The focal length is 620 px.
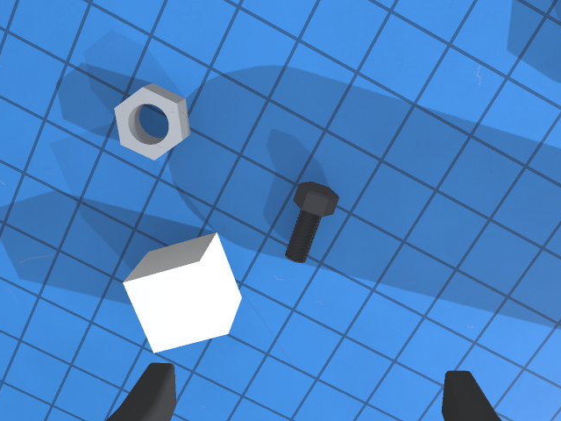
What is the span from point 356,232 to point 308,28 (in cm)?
8.8

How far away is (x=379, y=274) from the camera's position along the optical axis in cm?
27.6

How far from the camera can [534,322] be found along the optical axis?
10.85 inches

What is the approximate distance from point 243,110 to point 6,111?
102 mm

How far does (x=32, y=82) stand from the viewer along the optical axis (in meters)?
0.266

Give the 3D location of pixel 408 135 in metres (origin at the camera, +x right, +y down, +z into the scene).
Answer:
(0.053, -0.031, 0.256)

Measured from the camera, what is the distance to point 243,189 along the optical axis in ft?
0.888

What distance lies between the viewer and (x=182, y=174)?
27.2 cm

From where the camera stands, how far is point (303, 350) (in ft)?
0.959

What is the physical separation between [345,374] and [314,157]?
0.106m

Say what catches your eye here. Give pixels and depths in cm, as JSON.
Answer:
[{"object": "block", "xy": [184, 293], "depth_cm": 25.2}, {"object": "nut", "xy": [135, 130], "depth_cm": 25.9}, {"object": "bolt", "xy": [309, 217], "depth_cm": 25.9}]

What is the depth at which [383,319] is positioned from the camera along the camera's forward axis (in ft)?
0.928

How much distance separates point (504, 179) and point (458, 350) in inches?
3.26

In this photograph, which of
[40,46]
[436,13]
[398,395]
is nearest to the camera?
[436,13]

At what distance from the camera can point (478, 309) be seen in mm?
276

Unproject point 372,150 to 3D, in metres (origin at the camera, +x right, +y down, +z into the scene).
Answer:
(0.038, -0.025, 0.259)

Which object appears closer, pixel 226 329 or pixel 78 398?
pixel 226 329

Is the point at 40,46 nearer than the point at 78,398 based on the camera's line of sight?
Yes
